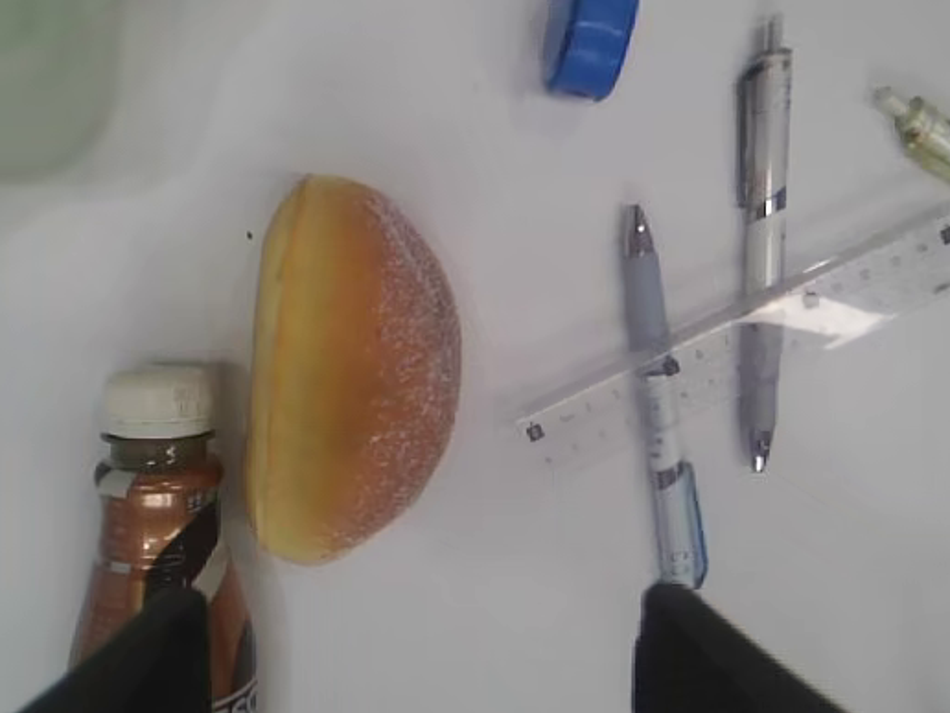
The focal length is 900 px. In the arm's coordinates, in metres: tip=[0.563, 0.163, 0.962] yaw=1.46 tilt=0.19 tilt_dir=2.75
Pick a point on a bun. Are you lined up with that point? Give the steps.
Bun: at (354, 369)
Going straight down, the gripper lands at: (394, 441)
Offset right in the picture: about -0.010 m
Offset up in the picture: about 0.020 m
Picture right, in the arm's axes = (cos(yaw), sin(yaw)) = (cos(1.46), sin(1.46)) = (0.111, 0.994)
Picture up, in the arm's axes = (-sin(yaw), cos(yaw)) = (-0.994, 0.111)
Move = offset right * picture right + offset up * picture up = -0.010 * (0.111, 0.994) + 0.020 * (-0.994, 0.111) = (-0.021, -0.008) m
Goal = tip + move = (0.563, 0.163) + (-0.021, -0.008) = (0.542, 0.155) m
Distance to move = sqrt((-0.021)^2 + (-0.008)^2) = 0.022 m
Lined up (within 0.02 m)? 0.022 >= 0.02, so no
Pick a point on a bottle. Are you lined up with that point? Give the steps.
Bottle: at (170, 535)
Going straight down, the gripper lands at: (394, 441)
Offset right in the picture: about -0.064 m
Offset up in the picture: about -0.030 m
Picture right, in the arm's axes = (cos(yaw), sin(yaw)) = (cos(1.46), sin(1.46)) = (0.111, 0.994)
Picture up, in the arm's axes = (-sin(yaw), cos(yaw)) = (-0.994, 0.111)
Move = offset right * picture right + offset up * picture up = -0.064 * (0.111, 0.994) + (-0.030) * (-0.994, 0.111) = (0.023, -0.067) m
Goal = tip + move = (0.563, 0.163) + (0.023, -0.067) = (0.586, 0.096) m
Distance to move = sqrt(0.023^2 + (-0.067)^2) = 0.071 m
Lined up (within 0.02 m)? 0.071 >= 0.02, so no
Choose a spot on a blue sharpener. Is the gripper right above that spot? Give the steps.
Blue sharpener: at (591, 41)
Going straight down, the gripper lands at: (394, 441)
Offset right in the picture: about 0.057 m
Offset up in the picture: about 0.110 m
Picture right, in the arm's axes = (cos(yaw), sin(yaw)) = (cos(1.46), sin(1.46)) = (0.111, 0.994)
Picture up, in the arm's axes = (-sin(yaw), cos(yaw)) = (-0.994, 0.111)
Move = offset right * picture right + offset up * picture up = 0.057 * (0.111, 0.994) + 0.110 * (-0.994, 0.111) = (-0.103, 0.069) m
Goal = tip + move = (0.563, 0.163) + (-0.103, 0.069) = (0.460, 0.232) m
Distance to move = sqrt((-0.103)^2 + 0.069^2) = 0.124 m
Lined up (within 0.02 m)? 0.124 >= 0.02, so no
